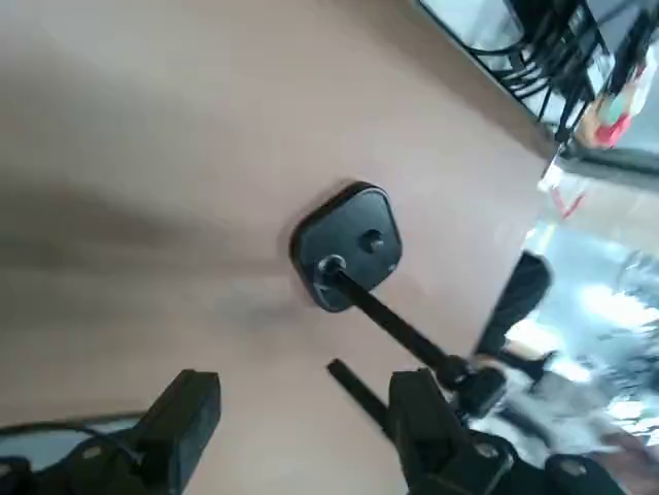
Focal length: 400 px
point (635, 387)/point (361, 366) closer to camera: Point (361, 366).
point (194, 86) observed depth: 11.3 inches.
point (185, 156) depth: 11.9 inches.
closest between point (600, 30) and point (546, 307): Point (600, 30).
